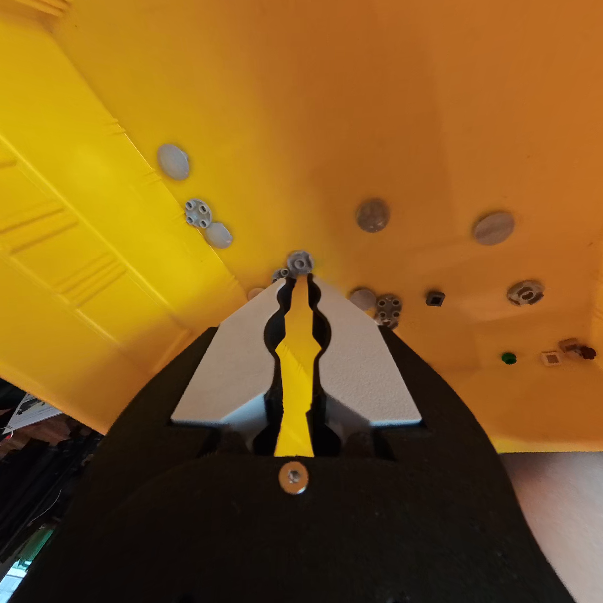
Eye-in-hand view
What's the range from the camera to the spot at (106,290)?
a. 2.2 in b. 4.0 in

b

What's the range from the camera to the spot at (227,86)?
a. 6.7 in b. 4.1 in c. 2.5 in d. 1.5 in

b

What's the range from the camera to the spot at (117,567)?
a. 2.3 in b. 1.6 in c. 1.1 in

b

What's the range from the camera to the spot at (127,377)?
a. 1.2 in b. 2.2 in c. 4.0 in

c

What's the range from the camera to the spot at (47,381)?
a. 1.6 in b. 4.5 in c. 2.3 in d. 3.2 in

d

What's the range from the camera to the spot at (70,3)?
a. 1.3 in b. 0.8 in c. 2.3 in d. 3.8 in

d

